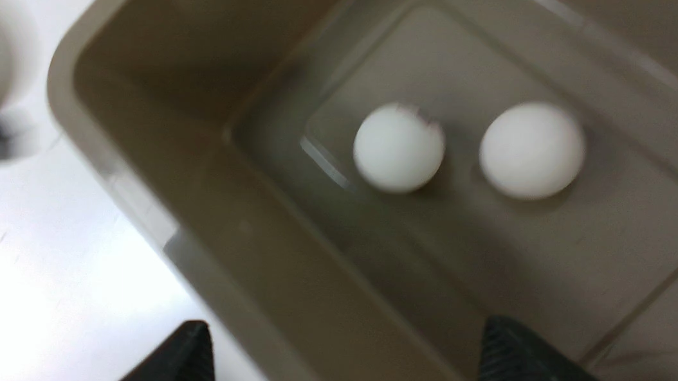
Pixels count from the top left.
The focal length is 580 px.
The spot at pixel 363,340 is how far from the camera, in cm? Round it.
The range from the camera to the spot at pixel 363,340 is 24 centimetres.
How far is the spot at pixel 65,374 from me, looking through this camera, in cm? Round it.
The spot at pixel 65,374 sits 32 centimetres from the camera.
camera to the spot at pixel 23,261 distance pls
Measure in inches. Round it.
The distance from the camera to the spot at pixel 23,261 is 14 inches.
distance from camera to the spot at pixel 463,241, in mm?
Measured from the camera, the spot at pixel 463,241 is 271 millimetres away.
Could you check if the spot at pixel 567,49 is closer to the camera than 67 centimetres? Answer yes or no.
yes
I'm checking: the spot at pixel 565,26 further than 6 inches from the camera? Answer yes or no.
yes
